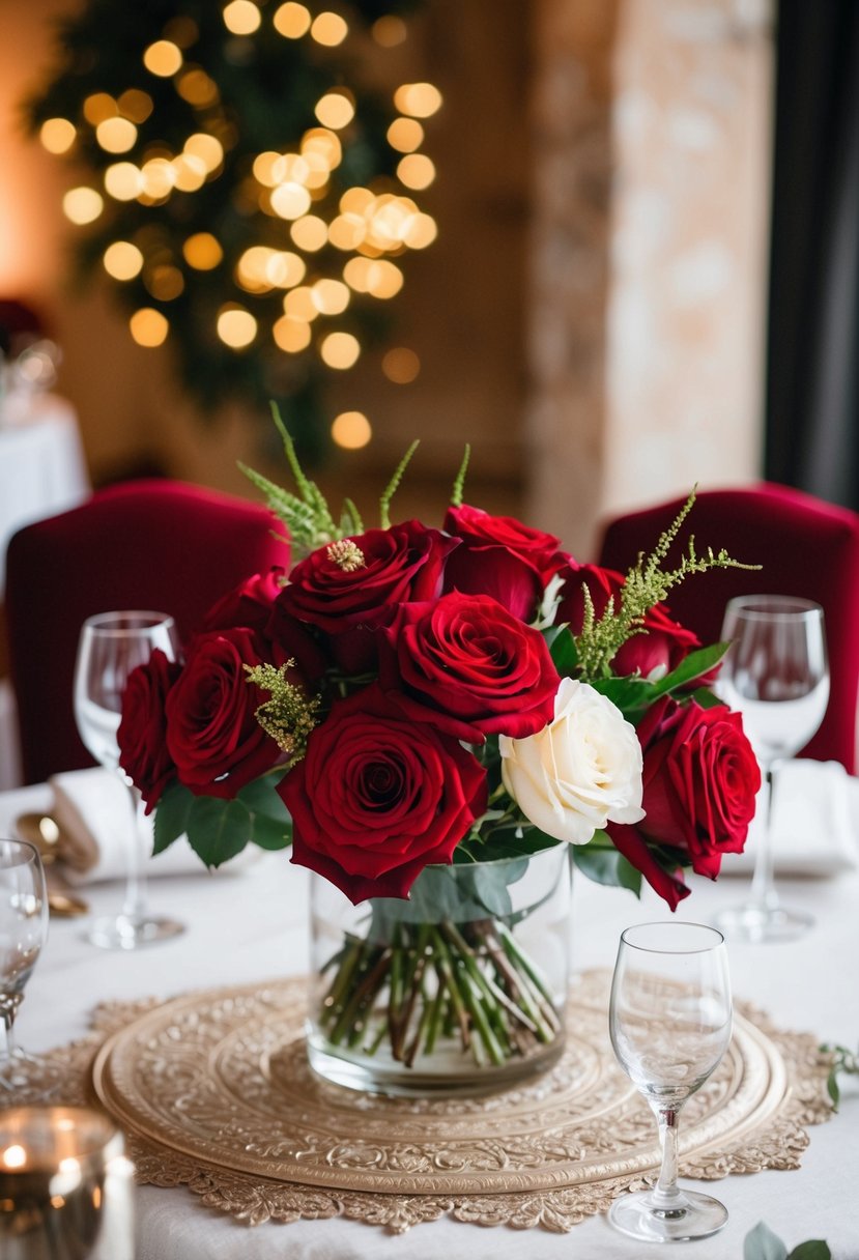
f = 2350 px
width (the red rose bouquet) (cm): 28.4
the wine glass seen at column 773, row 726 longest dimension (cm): 20.3
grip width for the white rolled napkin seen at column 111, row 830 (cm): 6.4
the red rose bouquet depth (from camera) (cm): 103.3
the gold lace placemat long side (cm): 38.4
